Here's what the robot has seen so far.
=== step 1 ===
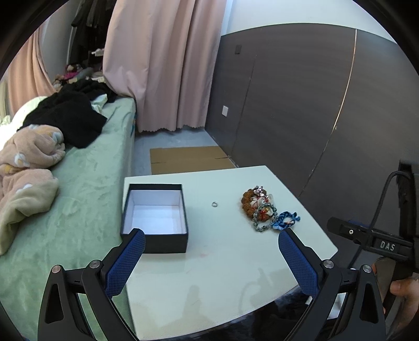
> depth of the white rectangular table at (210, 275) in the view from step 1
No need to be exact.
23 centimeters
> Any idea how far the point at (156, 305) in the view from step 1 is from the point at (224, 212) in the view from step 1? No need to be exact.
23 centimeters
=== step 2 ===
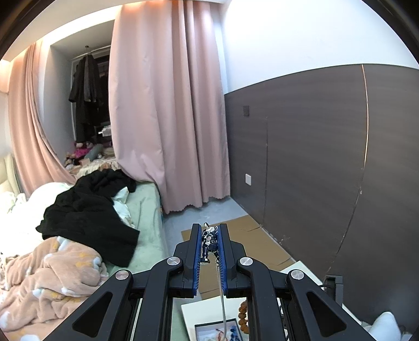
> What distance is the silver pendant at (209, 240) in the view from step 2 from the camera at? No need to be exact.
11 centimeters
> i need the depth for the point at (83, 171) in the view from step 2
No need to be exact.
136 centimeters
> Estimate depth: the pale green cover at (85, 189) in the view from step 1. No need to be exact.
31 centimeters
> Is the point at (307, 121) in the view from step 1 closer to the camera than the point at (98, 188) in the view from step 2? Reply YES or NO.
YES
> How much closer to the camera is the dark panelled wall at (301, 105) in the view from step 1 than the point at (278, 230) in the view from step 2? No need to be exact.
46 centimeters
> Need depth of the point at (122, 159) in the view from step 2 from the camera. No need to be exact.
124 centimeters
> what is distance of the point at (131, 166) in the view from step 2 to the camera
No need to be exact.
129 centimeters
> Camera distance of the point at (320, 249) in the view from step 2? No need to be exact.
73 centimeters
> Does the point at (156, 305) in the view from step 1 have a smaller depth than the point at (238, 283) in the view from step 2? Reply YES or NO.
NO
